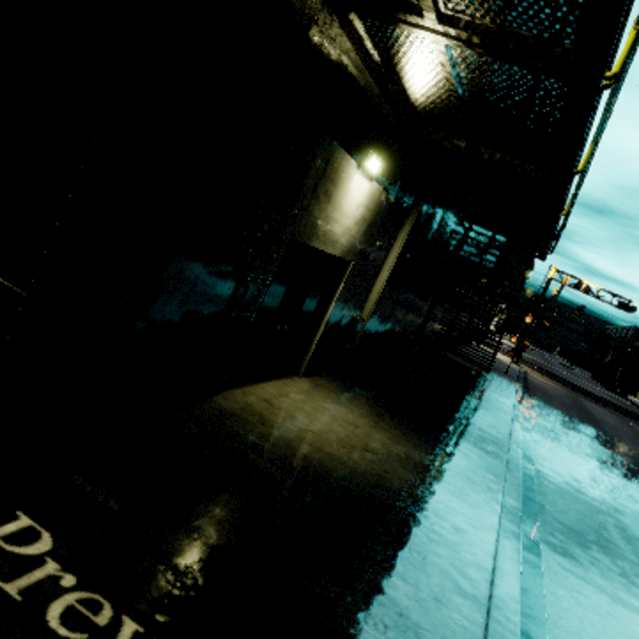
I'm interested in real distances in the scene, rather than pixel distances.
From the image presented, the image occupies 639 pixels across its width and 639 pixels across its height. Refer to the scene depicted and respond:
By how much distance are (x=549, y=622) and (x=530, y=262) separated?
12.1 m

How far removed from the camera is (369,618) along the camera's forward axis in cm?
467

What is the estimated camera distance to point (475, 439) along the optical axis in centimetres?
1221

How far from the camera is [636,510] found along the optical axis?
13.6m

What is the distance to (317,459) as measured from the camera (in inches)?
292

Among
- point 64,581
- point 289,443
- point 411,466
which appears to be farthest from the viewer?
point 411,466

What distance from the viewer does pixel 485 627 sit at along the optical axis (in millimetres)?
5225

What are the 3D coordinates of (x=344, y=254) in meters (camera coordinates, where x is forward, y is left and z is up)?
(9.94, -0.49, 1.18)

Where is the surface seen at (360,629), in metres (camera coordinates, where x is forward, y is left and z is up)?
(4.50, -0.34, -2.35)

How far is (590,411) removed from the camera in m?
34.1

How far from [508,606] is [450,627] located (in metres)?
1.08

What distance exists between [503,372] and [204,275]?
1066 inches

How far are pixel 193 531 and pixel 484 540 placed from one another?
3986 mm

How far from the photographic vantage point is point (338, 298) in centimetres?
1078

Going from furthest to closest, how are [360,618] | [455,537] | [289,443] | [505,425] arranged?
[505,425]
[289,443]
[455,537]
[360,618]

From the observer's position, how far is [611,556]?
948 centimetres

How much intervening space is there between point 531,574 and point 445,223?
10.9 meters

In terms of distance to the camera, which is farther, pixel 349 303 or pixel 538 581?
pixel 349 303

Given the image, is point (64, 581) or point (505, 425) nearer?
point (64, 581)

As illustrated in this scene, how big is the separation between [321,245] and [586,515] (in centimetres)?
779

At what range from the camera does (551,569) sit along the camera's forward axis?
7893 mm

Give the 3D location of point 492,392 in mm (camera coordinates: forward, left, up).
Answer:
(20958, -6609, -2676)

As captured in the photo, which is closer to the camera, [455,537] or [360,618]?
[360,618]
